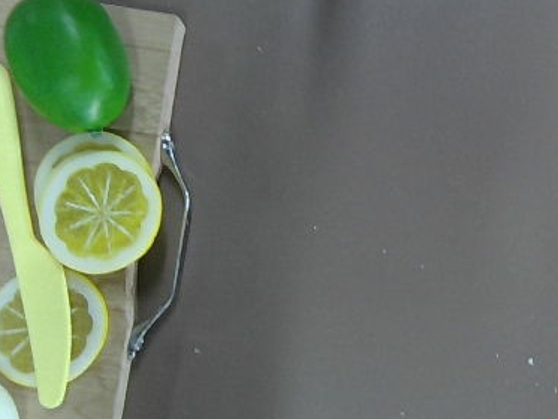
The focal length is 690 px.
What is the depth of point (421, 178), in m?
0.378
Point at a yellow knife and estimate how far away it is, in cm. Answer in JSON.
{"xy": [41, 276], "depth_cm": 33.7}
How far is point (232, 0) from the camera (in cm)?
38.2
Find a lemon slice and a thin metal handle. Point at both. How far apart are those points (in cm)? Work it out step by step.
Lemon slice: at (100, 202), depth ≈ 33.6 cm
Thin metal handle: at (138, 337), depth ≈ 35.1 cm
Offset across the image ≈ 7.0 cm
Depth offset = 35.1 - 33.6 = 1.5 cm
Straight-line distance = √(offset across the image² + depth offset²) = √(7.0² + 1.5²) = 7.2 cm
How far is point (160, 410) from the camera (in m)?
0.359
